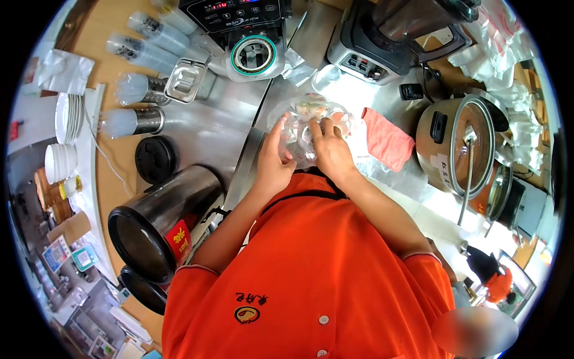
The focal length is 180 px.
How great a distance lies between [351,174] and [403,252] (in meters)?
0.208

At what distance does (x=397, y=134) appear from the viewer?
611mm

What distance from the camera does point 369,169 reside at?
26.33 inches

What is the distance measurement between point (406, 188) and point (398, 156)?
0.161m

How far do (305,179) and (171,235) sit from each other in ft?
1.211

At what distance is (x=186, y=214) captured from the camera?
1.447 feet

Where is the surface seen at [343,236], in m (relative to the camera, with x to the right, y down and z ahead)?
(0.108, 0.116, 0.317)

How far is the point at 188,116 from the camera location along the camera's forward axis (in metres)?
0.760

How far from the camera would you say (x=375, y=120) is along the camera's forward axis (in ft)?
1.979

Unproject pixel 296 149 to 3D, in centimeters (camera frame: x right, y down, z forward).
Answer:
(2.9, -6.9, 50.7)

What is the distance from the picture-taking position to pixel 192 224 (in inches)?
18.13

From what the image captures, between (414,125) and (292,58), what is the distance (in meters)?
0.548

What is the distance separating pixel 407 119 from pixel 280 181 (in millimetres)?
603

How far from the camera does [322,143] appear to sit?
1.334 ft

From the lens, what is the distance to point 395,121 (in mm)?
611

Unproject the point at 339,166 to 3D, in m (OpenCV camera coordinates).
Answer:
(0.117, -0.017, 0.394)

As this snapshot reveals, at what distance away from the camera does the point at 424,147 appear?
1.741ft
